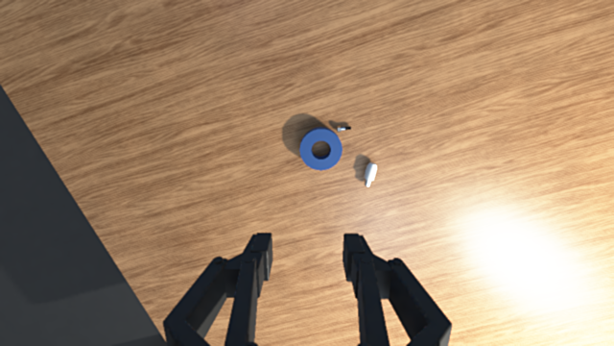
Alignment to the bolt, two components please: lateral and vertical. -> 5.6 centimetres right and 2.6 centimetres up
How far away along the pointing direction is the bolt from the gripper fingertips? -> 30.5 centimetres
